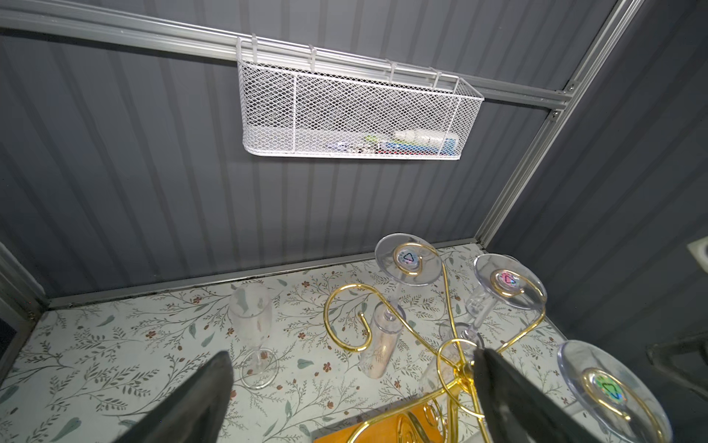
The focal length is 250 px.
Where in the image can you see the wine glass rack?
[463, 372]

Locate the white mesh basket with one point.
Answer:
(345, 112)

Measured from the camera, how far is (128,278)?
1.813 feet

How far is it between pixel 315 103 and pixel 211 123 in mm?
212

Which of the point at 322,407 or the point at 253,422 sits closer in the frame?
the point at 253,422

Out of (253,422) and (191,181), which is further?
(191,181)

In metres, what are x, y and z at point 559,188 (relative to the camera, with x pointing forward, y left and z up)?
(0.688, -0.570, 0.086)

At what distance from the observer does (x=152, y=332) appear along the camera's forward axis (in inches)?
19.08

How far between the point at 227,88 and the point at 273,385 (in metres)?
0.488

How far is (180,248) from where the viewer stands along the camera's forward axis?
55.0 centimetres

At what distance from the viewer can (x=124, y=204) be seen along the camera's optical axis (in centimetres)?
45.5

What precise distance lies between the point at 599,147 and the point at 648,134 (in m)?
0.082

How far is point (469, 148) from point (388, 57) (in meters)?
0.332

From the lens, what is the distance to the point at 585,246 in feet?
2.104

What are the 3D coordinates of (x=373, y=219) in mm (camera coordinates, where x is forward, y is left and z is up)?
(699, -54, 7)

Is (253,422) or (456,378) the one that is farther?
(253,422)

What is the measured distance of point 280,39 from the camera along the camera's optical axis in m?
0.386

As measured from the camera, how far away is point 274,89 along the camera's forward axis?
31.2cm

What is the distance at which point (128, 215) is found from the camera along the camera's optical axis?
18.50 inches
